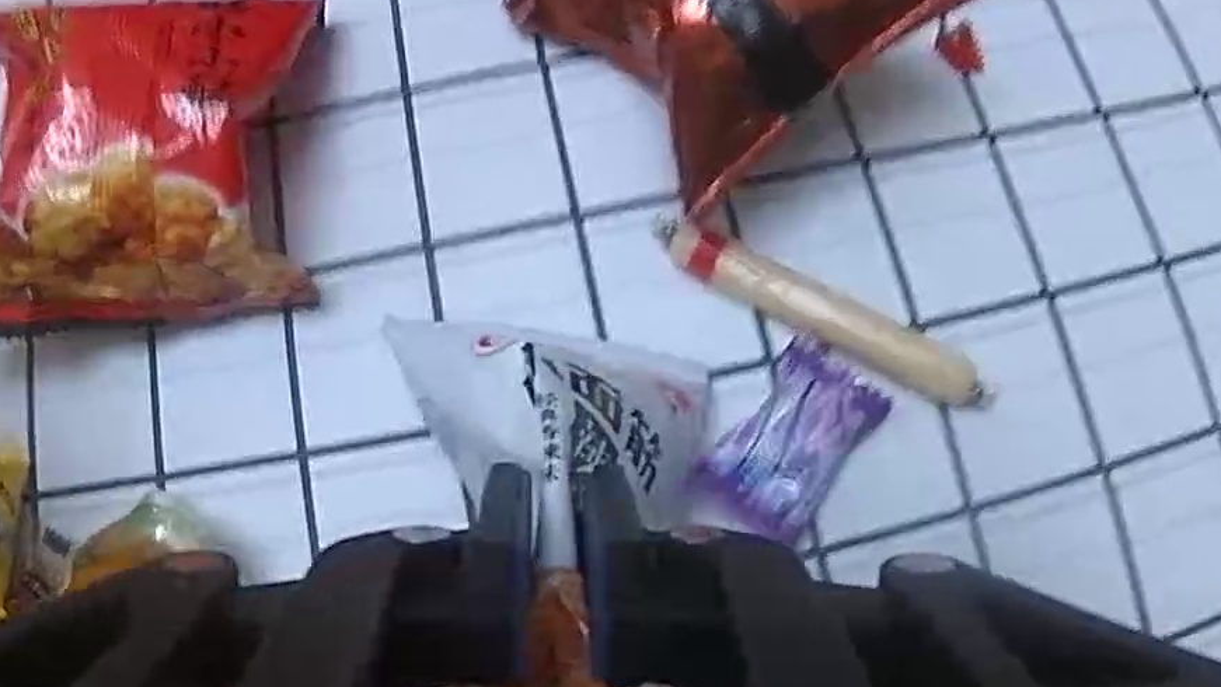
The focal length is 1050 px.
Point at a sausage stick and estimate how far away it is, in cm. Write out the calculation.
Position in the image: (819, 310)
Edges: (664, 237), (984, 397)
Size in the image = √((984 - 664)² + (397 - 237)²) = 358 px
Real size ≈ 8.7 cm
Depth = focal length × real size / size in the image = 1050 × 8.7 / 358 = 25.5 cm
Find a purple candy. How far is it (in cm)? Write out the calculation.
Position in the image: (792, 438)
Edges: (739, 422), (835, 480)
Size in the image = √((835 - 739)² + (480 - 422)²) = 112 px
Real size ≈ 2.6 cm
Depth = focal length × real size / size in the image = 1050 × 2.6 / 112 = 24.4 cm
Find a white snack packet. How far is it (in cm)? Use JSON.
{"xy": [568, 410], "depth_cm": 14.6}
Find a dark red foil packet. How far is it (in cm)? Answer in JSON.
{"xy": [750, 18], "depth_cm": 22.5}
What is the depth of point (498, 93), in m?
0.279
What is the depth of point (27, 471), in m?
0.243
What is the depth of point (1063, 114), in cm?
26.7
